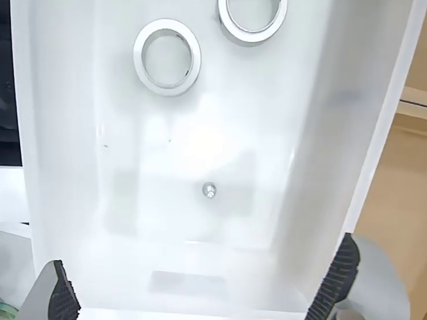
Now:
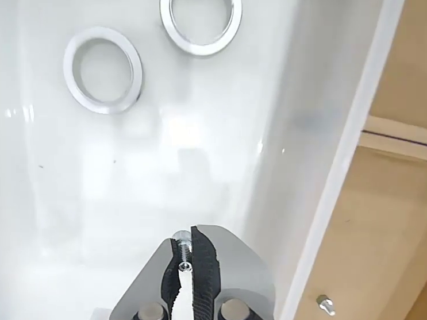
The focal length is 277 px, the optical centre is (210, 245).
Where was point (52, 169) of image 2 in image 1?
[115, 147]
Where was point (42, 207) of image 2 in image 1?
[104, 182]
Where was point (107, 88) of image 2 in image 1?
[169, 72]
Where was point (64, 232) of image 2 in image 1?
[121, 206]
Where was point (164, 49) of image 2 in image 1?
[218, 39]
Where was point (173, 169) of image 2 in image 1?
[221, 147]
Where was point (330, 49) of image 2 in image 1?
[368, 29]
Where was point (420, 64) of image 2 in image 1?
out of view
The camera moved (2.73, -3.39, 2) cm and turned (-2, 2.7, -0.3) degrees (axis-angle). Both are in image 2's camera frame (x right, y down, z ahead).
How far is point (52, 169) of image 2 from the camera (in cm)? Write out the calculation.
Match in image 1: (115, 147)
Lens distortion: small
Without the rotation = (115, 147) rotated by (2, -2.7, 0.3) degrees = (99, 134)
Parallax in x = 99 - 52 = 47 px
Pixels from centre = 99 - 210 = -111 px
Depth = (focal length · move right - pixels from centre · move ahead) / parallax = (277 · 2.73 - (-111) · 2) / 47 = (756.21 - (-222)) / 47 = 978.21 / 47 = 20.8 cm
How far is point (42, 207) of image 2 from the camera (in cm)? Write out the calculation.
Match in image 1: (104, 182)
Lens distortion: small
Without the rotation = (104, 182) rotated by (2, -2.7, 0.3) degrees = (88, 170)
Parallax in x = 88 - 42 = 46 px
Pixels from centre = 88 - 210 = -122 px
Depth = (focal length · move right - pixels from centre · move ahead) / parallax = (277 · 2.73 - (-122) · 2) / 46 = (756.21 - (-244)) / 46 = 1000.21 / 46 = 21.7 cm
